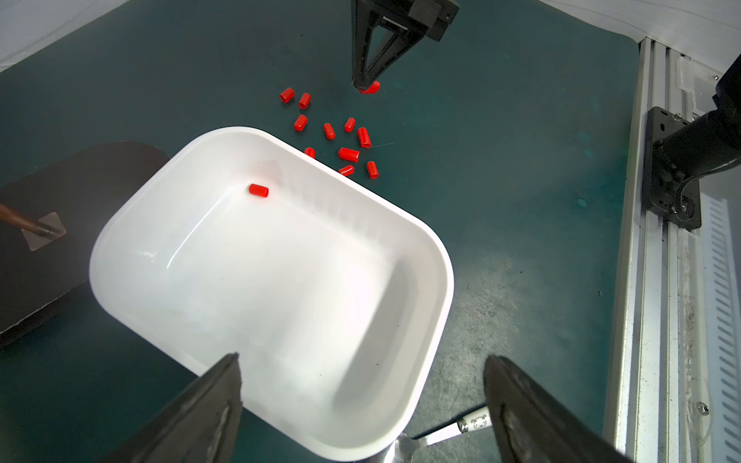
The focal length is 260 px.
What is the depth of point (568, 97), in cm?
41.2
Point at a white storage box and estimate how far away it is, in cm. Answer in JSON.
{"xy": [305, 278], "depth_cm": 24.7}
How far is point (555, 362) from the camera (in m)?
0.253
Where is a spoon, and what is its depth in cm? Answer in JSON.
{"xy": [477, 418], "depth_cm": 21.7}
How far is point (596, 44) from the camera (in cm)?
48.6
